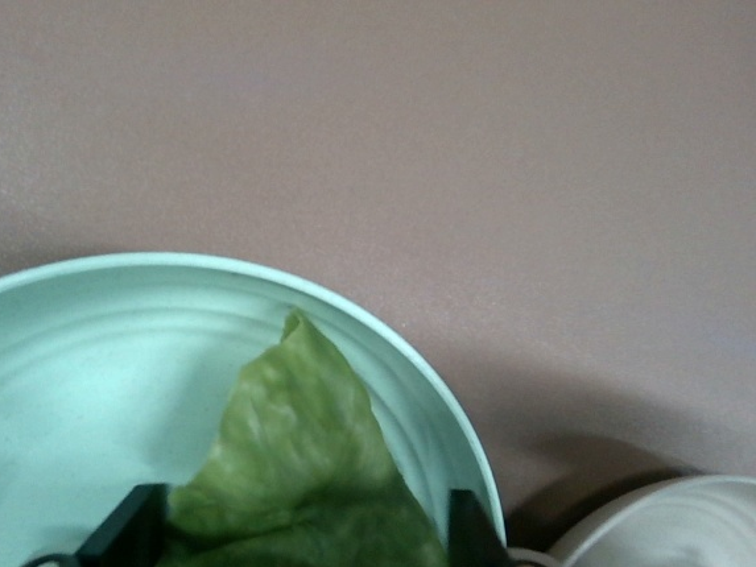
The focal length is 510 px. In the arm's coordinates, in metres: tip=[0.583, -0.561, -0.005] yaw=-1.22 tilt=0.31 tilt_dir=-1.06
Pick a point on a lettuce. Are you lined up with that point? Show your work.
Lettuce: at (300, 530)
Where the gripper would land: (305, 515)
Gap right in the picture ≈ -0.008 m
Gap up in the picture ≈ 0.007 m, ignoring height (the point only appears below the landing spot because of the viewpoint)
Picture right, in the arm's axes = (cos(yaw), sin(yaw)) = (cos(-1.22), sin(-1.22)) = (0.344, -0.939)
Picture up, in the arm's axes = (-sin(yaw), cos(yaw)) = (0.939, 0.344)
Move = gap right × picture right + gap up × picture up = -0.008 × (0.344, -0.939) + 0.007 × (0.939, 0.344) = (0.004, 0.010) m
Goal = tip + move = (0.583, -0.561) + (0.004, 0.010) = (0.587, -0.551) m
Distance to move = √(0.004² + 0.010²) = 0.011 m
Lined up (within 0.02 m)? 0.011 < 0.02, so yes
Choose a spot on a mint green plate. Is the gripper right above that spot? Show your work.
Mint green plate: at (71, 381)
Where the gripper would land: (305, 515)
Gap right in the picture ≈ -0.064 m
Gap up in the picture ≈ 0.048 m
Picture right, in the arm's axes = (cos(yaw), sin(yaw)) = (cos(-1.22), sin(-1.22)) = (0.344, -0.939)
Picture up, in the arm's axes = (-sin(yaw), cos(yaw)) = (0.939, 0.344)
Move = gap right × picture right + gap up × picture up = -0.064 × (0.344, -0.939) + 0.048 × (0.939, 0.344) = (0.023, 0.077) m
Goal = tip + move = (0.583, -0.561) + (0.023, 0.077) = (0.606, -0.484) m
Distance to move = √(0.023² + 0.077²) = 0.080 m
Lined up (within 0.02 m)? 0.080 ≥ 0.02, so no
